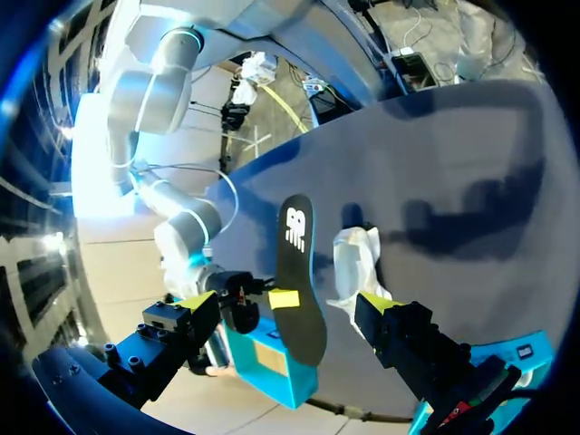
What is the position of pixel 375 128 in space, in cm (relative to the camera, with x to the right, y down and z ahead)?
(22.2, -23.9, 41.0)

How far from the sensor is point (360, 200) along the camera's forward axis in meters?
0.455

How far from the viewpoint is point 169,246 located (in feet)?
1.185

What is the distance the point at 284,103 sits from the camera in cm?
165.4

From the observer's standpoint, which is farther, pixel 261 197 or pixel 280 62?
pixel 280 62

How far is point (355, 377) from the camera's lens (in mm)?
436

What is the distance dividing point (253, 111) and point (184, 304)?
238.9 cm

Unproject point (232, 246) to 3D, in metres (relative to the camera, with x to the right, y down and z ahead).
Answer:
(-0.258, 0.115, 0.856)

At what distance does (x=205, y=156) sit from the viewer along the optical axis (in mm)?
2124

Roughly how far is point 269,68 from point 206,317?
2.401 metres

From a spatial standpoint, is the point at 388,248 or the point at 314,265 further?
the point at 314,265

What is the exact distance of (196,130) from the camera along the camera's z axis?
6.443 feet

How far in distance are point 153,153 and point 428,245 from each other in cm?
233.7

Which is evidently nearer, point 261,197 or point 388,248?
point 388,248

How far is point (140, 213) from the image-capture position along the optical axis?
5.261 ft

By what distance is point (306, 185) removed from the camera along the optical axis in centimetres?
56.7

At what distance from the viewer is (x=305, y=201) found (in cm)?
25.5

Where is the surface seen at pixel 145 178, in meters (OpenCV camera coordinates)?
(-0.442, -0.133, 0.463)

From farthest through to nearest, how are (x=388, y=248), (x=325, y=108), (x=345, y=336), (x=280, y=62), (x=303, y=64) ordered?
(x=280, y=62), (x=325, y=108), (x=303, y=64), (x=345, y=336), (x=388, y=248)

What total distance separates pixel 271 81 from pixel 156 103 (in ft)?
6.786

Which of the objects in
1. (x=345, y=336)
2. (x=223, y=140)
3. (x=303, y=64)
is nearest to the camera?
(x=345, y=336)

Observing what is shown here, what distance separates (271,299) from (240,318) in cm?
9.7

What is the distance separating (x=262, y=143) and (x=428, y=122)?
1.766 metres
